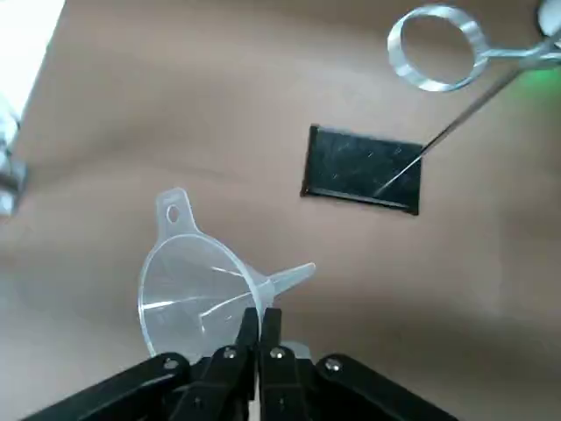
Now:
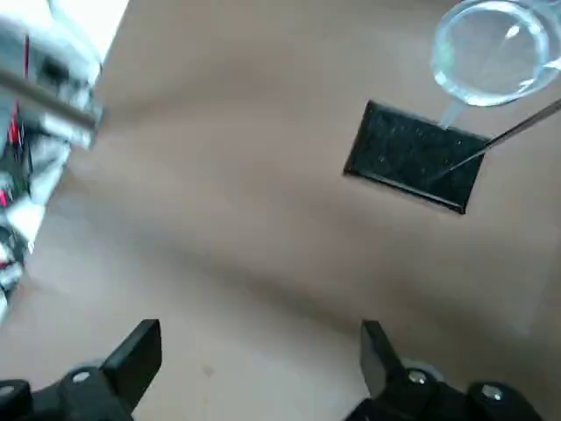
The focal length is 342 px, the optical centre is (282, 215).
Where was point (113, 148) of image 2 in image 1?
[44, 210]
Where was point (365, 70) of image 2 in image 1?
[301, 98]
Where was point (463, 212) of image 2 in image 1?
[416, 213]
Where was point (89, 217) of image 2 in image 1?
[21, 293]
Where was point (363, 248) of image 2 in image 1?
[335, 266]
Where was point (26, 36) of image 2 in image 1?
out of view
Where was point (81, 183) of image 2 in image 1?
[6, 256]
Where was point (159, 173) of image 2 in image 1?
[103, 228]
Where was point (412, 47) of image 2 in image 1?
[339, 73]
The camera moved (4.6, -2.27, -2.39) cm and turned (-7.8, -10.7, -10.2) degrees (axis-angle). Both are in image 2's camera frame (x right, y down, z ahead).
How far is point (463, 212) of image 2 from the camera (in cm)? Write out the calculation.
In image 1: (416, 213)
Lens distortion: small
Without the rotation = (416, 213) rotated by (7.8, 10.7, 10.2) degrees = (500, 196)
Disparity in x = 500 − 463 = 37 px
Pixels from centre = 500 − 282 = 218 px
Depth = (focal length × move right − pixels from centre × move ahead) ÷ disparity = (342 × 4.6 − 218 × (-2.39)) ÷ 37 = (1573.2 − (-521.02)) ÷ 37 = 2094.22 ÷ 37 = 56.6 cm
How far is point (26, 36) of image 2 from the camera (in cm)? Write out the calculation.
In image 1: out of view, so can't triangulate
Depth by eye ≈ 60.5 cm
